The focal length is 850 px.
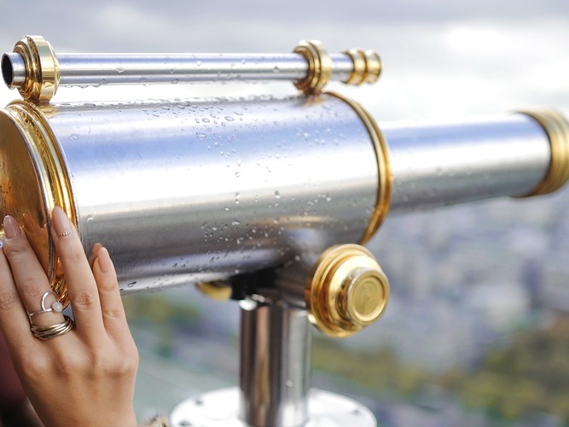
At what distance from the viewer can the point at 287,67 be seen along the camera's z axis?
0.52 m

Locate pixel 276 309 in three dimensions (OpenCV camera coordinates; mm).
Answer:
(-5, 59, 527)

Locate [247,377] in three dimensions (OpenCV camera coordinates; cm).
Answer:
(-2, 11, 55)

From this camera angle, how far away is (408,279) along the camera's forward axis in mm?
1032

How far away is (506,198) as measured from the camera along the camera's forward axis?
629mm

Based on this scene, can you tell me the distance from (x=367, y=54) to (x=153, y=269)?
22 centimetres

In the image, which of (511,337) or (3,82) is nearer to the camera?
(3,82)

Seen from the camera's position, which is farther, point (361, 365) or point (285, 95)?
point (361, 365)

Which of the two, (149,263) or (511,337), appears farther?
(511,337)

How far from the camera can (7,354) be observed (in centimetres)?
101

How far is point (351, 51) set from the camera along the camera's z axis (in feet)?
1.86

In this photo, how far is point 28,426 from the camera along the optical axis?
1086 mm

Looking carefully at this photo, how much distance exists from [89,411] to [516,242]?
70 centimetres

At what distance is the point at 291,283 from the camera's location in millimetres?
502

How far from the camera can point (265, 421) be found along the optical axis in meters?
0.54

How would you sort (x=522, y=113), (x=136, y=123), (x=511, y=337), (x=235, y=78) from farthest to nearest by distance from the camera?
(x=511, y=337), (x=522, y=113), (x=235, y=78), (x=136, y=123)

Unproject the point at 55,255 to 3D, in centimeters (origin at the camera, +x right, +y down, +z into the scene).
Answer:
(-11, 2, 40)

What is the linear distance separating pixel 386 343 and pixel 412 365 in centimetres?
4

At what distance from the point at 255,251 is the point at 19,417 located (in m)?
0.72

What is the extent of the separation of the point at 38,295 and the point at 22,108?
0.30 ft

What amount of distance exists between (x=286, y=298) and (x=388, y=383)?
61 centimetres

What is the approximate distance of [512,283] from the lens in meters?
1.03

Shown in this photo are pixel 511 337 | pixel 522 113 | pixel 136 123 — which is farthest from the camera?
pixel 511 337
